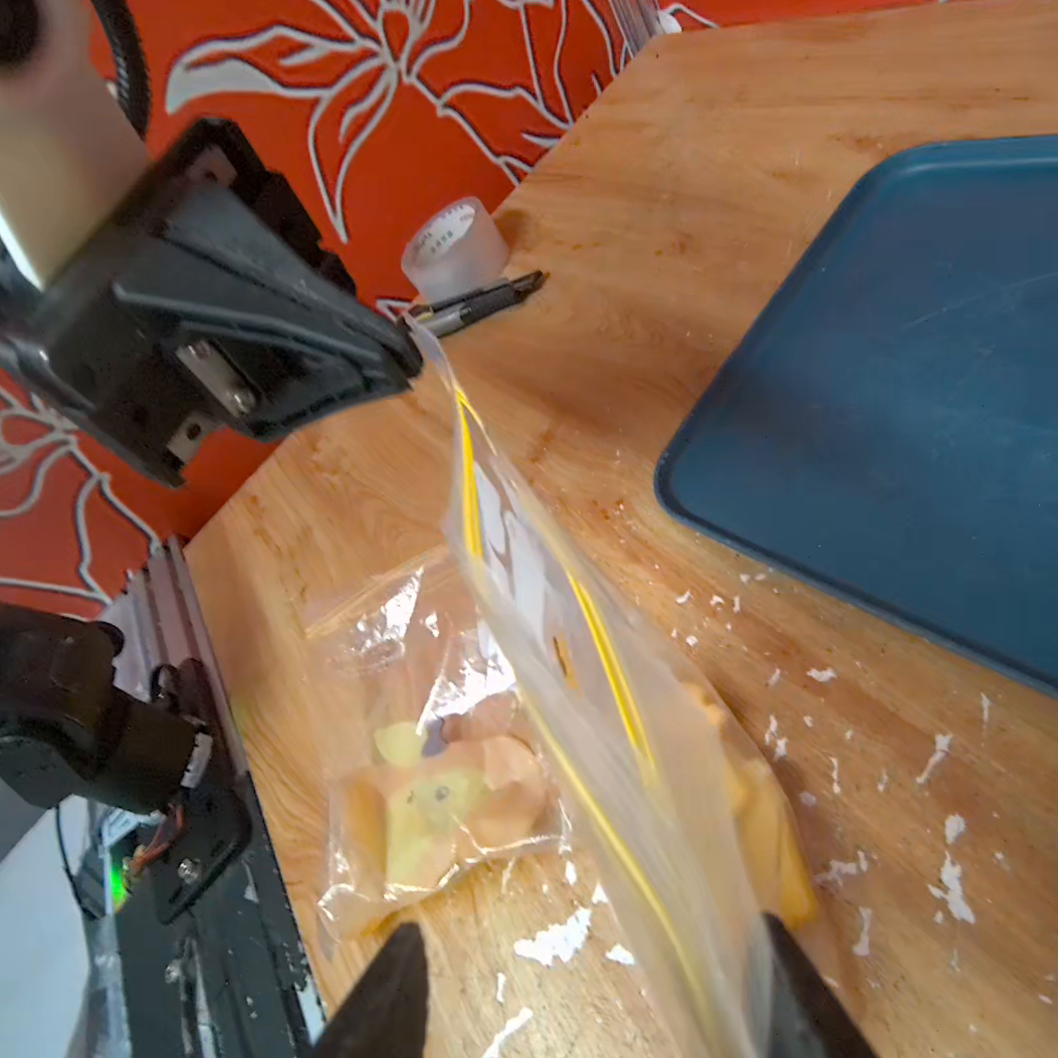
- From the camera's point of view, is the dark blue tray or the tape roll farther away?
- the tape roll
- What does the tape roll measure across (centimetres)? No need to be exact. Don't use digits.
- nine centimetres
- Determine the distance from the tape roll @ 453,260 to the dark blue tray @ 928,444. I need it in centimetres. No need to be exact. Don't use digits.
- forty-five centimetres
